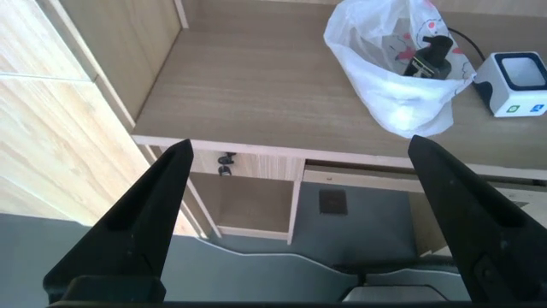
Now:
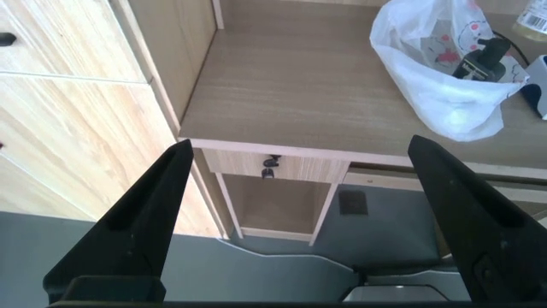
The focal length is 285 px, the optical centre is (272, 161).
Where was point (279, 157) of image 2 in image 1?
[233, 155]
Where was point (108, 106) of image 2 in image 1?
[58, 104]
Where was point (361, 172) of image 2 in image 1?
[319, 170]
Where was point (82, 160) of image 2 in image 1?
[46, 158]
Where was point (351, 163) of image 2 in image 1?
[307, 161]
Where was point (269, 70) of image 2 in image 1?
[229, 69]
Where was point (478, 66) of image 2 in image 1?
[425, 63]
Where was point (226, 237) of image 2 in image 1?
[203, 236]
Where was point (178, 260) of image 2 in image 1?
hidden
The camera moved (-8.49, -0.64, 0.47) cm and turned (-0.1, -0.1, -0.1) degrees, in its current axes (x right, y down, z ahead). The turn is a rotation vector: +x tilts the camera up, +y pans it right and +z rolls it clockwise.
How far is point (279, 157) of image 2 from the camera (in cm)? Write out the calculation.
Same point in image 1: (233, 155)
Lens distortion: small
Without the rotation = (233, 155) rotated by (0.1, 0.1, 0.1) degrees = (234, 154)
Disparity in x = 234 - 279 = -45 px
Pixels from centre = 234 - 272 = -38 px
Depth = (focal length * move right - pixels from centre * move ahead) / disparity = (285 * (-8.49) - (-38) * 0.47) / (-45) = (-2419.65 - (-17.86)) / (-45) = -2401.79 / (-45) = 53.4 cm
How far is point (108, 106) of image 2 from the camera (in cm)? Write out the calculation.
Same point in image 1: (58, 104)
Lens distortion: small
Without the rotation = (58, 104) rotated by (0.1, 0.1, 0.1) degrees = (59, 103)
Disparity in x = 59 - 108 = -49 px
Pixels from centre = 59 - 272 = -213 px
Depth = (focal length * move right - pixels from centre * move ahead) / disparity = (285 * (-8.49) - (-213) * 0.47) / (-49) = (-2419.65 - (-100.11)) / (-49) = -2319.54 / (-49) = 47.3 cm
